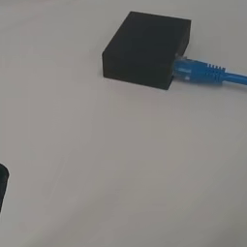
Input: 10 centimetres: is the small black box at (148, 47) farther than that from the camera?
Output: Yep
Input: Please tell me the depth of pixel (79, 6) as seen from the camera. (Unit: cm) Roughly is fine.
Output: Close to 31 centimetres.
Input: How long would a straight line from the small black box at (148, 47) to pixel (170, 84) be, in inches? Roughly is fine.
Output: Straight line: 1 inch.
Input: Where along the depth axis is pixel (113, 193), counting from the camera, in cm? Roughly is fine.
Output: About 18 centimetres from the camera.
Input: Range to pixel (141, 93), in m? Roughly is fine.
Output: Maybe 0.24 metres.
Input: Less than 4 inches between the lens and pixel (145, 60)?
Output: Nope
